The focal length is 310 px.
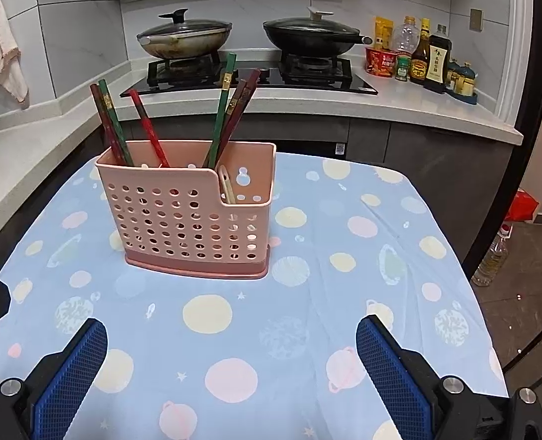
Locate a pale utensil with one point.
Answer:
(228,185)

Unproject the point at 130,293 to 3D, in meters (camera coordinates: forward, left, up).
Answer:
(0.329, 0.164, -0.086)

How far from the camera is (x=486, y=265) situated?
123.5 cm

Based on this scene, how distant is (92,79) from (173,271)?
88.3 cm

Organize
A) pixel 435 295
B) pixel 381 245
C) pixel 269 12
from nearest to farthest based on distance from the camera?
pixel 435 295 < pixel 381 245 < pixel 269 12

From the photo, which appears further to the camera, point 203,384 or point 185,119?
point 185,119

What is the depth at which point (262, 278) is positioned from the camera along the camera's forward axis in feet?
1.186

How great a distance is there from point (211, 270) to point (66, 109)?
74.8 centimetres

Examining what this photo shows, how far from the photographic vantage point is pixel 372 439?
8.50 inches

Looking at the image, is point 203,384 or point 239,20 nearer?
point 203,384

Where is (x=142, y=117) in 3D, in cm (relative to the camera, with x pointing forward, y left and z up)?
(31.1, 14.0, 11.7)

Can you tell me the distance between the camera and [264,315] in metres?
0.322

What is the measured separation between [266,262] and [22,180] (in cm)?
47.0

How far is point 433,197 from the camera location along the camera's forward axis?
92.6 centimetres

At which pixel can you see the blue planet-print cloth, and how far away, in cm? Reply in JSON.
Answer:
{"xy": [256, 350], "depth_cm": 28.8}

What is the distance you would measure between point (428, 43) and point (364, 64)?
31.1 cm

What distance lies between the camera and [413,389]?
67mm

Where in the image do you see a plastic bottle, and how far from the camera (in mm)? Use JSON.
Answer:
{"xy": [491, 260], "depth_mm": 1218}

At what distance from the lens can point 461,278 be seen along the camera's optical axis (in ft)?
1.225

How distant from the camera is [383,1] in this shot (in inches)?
39.80

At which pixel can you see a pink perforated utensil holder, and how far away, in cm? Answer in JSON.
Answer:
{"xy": [188, 220], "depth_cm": 31.0}
